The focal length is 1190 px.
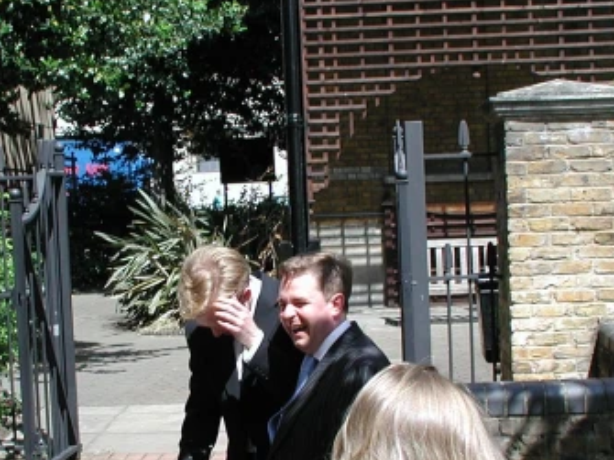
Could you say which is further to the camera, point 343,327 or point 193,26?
point 193,26

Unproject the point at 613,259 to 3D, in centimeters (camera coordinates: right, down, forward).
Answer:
(181, 18, 708)

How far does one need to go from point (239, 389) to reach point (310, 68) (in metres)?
12.9

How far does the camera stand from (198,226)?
1715cm

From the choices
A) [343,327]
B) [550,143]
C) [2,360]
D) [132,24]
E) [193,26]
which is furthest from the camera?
[193,26]

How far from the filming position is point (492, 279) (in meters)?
7.21

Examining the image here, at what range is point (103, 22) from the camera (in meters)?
11.6

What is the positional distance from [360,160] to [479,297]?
31.8ft

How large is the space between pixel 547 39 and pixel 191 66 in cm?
850

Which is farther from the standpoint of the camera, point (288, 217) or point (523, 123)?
point (288, 217)

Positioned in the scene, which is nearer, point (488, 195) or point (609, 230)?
point (609, 230)

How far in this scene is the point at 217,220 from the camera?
1753 centimetres

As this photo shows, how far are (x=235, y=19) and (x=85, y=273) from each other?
21.2ft

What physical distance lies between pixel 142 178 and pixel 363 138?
9.32 meters

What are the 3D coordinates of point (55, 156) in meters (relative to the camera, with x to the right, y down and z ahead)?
(-1.72, -0.50, 8.10)

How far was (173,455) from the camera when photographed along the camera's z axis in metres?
8.25

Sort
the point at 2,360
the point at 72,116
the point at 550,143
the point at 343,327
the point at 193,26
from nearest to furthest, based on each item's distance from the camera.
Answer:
the point at 343,327, the point at 550,143, the point at 2,360, the point at 193,26, the point at 72,116

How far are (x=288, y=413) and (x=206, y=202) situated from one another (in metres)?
21.4

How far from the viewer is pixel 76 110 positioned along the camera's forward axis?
2272cm

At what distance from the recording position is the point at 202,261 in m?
4.09

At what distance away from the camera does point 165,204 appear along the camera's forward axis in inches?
676

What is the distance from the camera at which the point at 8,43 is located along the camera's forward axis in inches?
416

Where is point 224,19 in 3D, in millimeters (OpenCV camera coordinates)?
(-1280, -3246, 18550)
